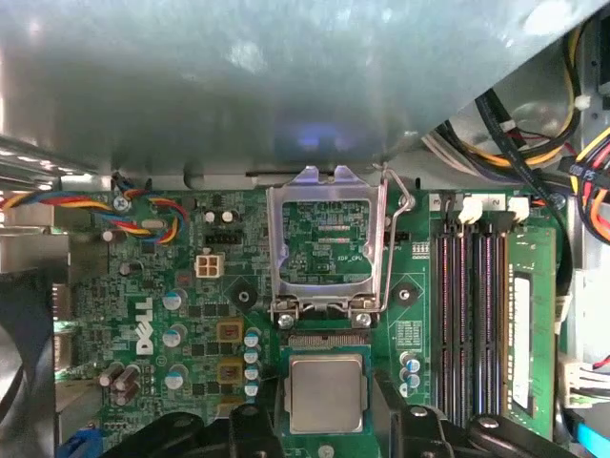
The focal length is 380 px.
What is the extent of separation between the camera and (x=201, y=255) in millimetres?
165

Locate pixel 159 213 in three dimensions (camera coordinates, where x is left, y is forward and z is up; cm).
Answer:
(6.8, 17.4, 0.9)

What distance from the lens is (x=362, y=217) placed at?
17.8cm

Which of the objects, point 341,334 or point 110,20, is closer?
point 110,20

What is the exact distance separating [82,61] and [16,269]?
119 millimetres

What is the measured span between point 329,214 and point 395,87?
0.348 ft

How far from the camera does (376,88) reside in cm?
7.4

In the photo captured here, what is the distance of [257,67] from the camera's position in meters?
0.06

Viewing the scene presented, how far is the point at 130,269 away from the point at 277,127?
0.10 meters

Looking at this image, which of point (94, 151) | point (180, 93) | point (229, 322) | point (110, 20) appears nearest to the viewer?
point (110, 20)

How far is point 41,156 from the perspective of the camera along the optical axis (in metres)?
0.14

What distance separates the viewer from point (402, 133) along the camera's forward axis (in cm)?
10.9

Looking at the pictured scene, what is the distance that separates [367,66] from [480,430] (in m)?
0.10

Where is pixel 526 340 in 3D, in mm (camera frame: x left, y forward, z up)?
(-92, 155, -44)

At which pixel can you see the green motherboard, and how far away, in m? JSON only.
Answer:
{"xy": [114, 285], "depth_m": 0.174}

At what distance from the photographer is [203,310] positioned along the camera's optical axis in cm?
17.5

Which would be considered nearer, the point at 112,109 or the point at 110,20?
the point at 110,20

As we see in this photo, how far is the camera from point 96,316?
0.17 m
